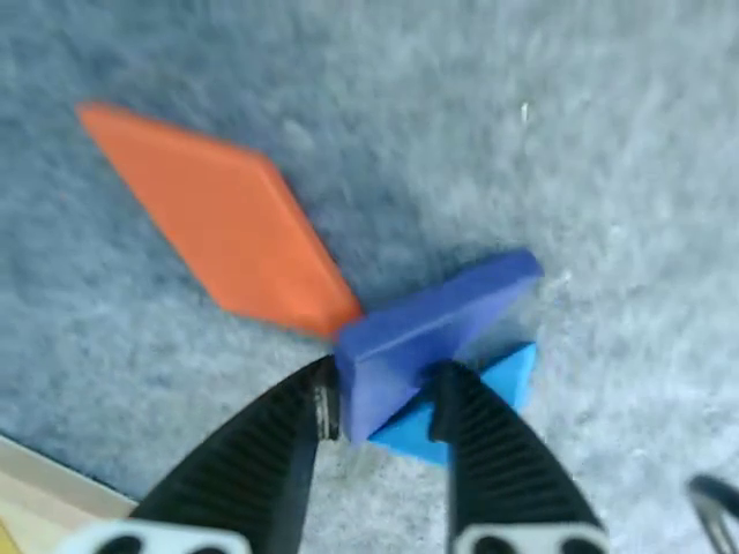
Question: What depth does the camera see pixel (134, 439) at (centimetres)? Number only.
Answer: 14.1

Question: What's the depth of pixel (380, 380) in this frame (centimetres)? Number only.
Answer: 11.0

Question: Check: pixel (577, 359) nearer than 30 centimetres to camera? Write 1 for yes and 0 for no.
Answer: 1

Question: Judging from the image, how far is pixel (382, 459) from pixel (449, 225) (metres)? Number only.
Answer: 0.069

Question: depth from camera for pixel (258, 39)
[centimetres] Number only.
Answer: 10.0

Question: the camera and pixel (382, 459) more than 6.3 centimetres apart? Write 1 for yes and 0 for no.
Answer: 1

